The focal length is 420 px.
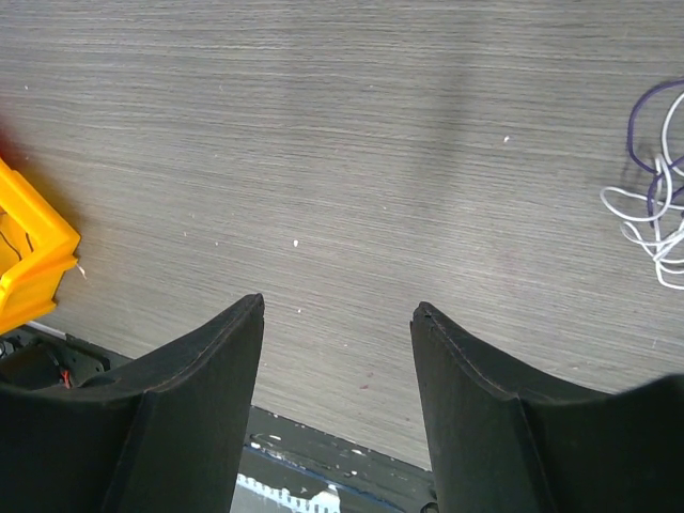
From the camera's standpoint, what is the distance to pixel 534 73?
0.237 metres

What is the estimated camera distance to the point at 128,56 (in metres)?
0.335

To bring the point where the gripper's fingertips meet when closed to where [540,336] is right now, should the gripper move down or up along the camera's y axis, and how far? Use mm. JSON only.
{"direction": "down", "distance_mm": 38}

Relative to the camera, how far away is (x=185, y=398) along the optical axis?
0.252 ft

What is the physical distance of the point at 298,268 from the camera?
13.65 inches

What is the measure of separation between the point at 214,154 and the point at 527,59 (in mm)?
234

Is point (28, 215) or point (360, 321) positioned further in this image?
point (28, 215)

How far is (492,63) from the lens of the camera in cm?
24.3

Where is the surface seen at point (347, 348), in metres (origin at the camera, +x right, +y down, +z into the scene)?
(0.004, 0.079, 0.357)

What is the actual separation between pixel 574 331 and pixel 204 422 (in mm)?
268

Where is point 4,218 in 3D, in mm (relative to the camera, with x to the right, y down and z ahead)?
(-385, -43, 470)

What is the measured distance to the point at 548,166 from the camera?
0.824ft

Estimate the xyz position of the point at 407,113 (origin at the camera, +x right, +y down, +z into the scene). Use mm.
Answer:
(42, -92, 271)

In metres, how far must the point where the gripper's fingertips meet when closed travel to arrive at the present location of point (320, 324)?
0.213

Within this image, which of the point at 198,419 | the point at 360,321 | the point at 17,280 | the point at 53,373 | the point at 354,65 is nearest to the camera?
the point at 198,419

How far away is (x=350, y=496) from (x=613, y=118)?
397 mm

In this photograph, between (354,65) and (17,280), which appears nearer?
(354,65)

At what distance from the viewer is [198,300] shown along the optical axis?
404 mm

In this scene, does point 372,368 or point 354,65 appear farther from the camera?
point 372,368

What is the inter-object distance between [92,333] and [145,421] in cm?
51.1

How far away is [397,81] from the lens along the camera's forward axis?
26.6cm

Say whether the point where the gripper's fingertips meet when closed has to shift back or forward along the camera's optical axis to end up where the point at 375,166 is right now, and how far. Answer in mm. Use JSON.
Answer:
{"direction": "forward", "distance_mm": 142}

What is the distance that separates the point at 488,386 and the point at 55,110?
0.459 m

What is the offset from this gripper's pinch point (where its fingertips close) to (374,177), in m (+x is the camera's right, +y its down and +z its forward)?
(0.025, -0.073, 0.145)

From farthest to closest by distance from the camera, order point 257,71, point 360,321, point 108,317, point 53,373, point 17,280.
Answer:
point 53,373 > point 108,317 > point 17,280 > point 360,321 > point 257,71

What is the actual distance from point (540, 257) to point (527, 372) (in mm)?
211

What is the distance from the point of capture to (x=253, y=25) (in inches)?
11.33
